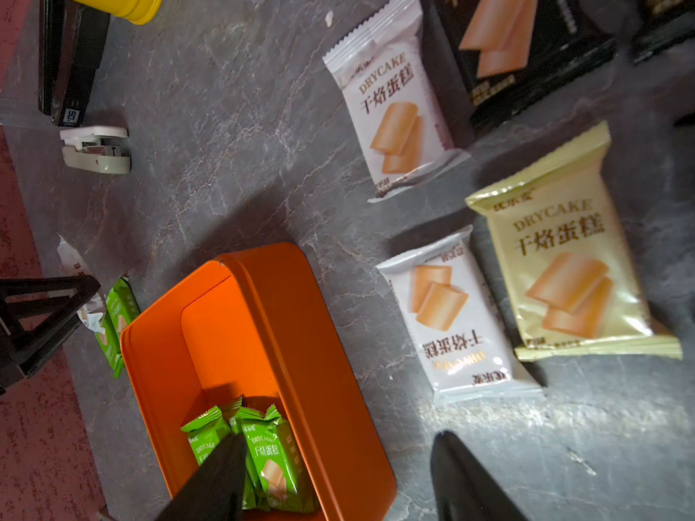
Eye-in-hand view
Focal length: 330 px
The pale yellow packet @ <570, 262> lies at a distance from pixel <460, 21> of about 106 millimeters.
The camera is separated from the pale yellow packet @ <570, 262> by 139 millimeters.
In the real scene, pixel <439, 70> and pixel <679, 132> are separated by 97 millimeters, point to point.
